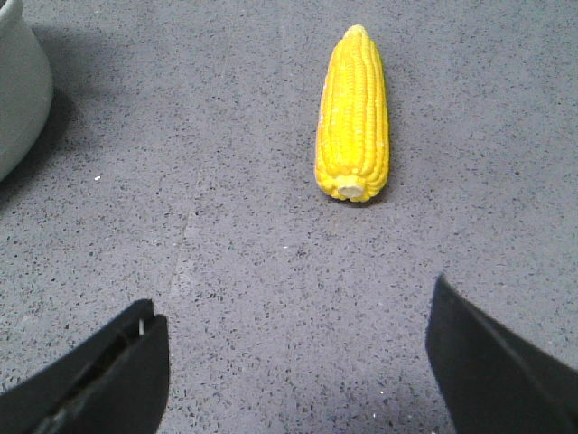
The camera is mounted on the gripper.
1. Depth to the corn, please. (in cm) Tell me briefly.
The corn lies at roughly 31.1 centimetres from the camera.
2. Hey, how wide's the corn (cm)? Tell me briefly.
Edge to edge, the corn spans 5.0 centimetres.
